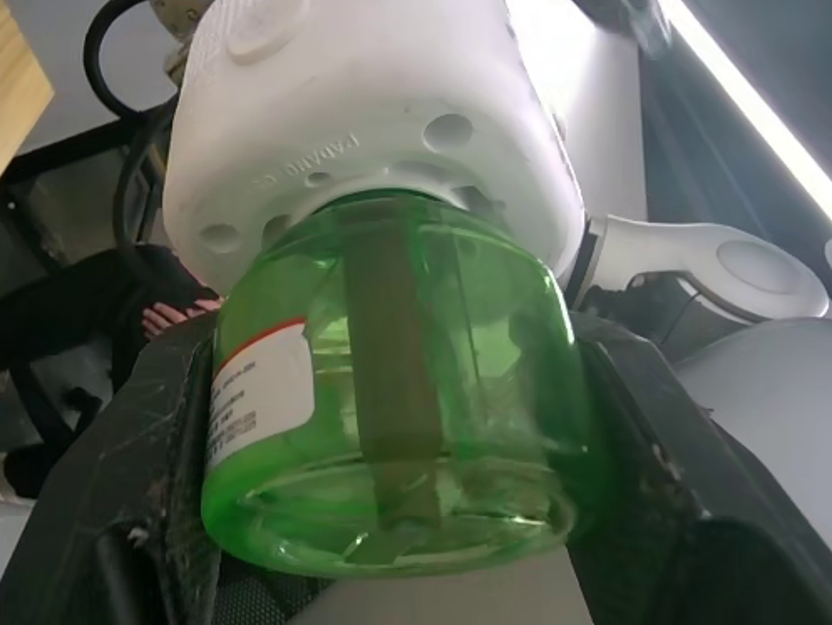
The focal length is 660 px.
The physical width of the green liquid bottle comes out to 4 cm.
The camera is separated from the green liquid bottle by 6 cm.
